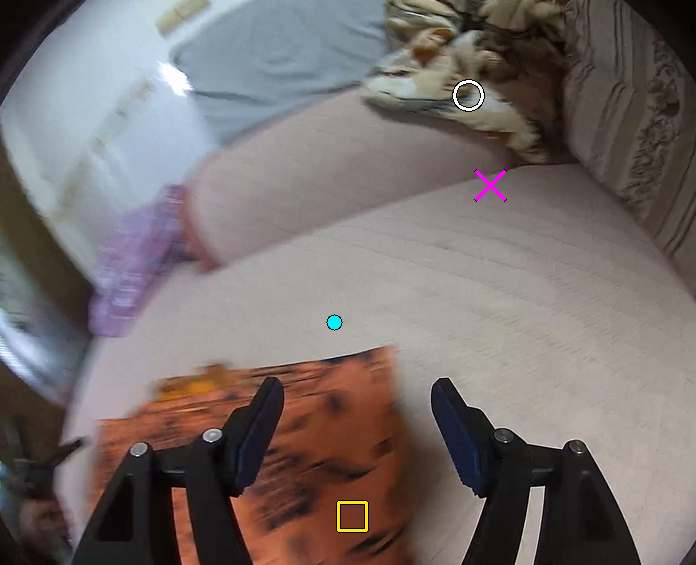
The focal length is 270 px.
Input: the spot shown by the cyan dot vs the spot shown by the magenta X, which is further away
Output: The spot shown by the magenta X.
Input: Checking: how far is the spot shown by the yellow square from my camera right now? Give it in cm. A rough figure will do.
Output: 13 cm.
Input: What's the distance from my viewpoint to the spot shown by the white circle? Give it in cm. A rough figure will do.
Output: 35 cm.
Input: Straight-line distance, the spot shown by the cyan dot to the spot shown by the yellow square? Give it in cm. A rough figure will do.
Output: 21 cm.
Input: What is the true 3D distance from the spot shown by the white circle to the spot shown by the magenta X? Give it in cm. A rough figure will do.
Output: 16 cm.
